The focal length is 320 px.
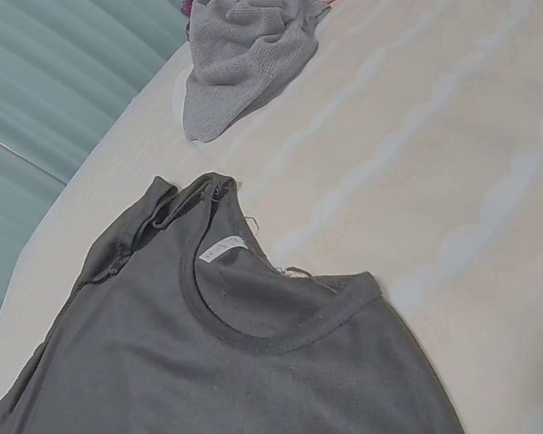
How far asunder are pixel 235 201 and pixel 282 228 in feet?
0.201

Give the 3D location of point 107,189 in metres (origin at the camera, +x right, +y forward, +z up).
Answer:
(-0.315, 0.591, 0.068)

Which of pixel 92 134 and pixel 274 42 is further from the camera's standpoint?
pixel 92 134

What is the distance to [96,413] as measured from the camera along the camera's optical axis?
0.199m

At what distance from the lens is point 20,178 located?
52.94 inches

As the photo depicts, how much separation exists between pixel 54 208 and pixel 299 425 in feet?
4.140

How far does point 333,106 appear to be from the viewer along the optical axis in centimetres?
26.7

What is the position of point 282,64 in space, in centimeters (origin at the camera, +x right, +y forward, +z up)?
(1.7, 32.9, 15.3)

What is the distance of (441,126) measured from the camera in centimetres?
19.1

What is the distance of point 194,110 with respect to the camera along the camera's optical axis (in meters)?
0.388

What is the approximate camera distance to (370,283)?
146mm

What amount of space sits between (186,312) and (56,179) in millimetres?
1614

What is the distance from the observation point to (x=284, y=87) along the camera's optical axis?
0.341 m

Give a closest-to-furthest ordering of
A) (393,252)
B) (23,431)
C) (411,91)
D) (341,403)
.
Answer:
1. (341,403)
2. (393,252)
3. (411,91)
4. (23,431)

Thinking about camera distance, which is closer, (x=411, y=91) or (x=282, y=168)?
(x=411, y=91)

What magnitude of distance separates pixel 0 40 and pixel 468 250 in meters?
1.732

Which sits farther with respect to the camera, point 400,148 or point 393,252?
point 400,148

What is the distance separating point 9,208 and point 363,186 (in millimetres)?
1844

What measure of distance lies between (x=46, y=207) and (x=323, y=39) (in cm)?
165.6

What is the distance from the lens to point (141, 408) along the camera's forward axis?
17.8 cm

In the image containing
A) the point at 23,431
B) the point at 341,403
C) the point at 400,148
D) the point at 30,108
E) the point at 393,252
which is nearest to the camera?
the point at 341,403

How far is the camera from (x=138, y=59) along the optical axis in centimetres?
137.9

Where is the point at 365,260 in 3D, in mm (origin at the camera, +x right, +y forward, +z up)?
(48, 166, -20)
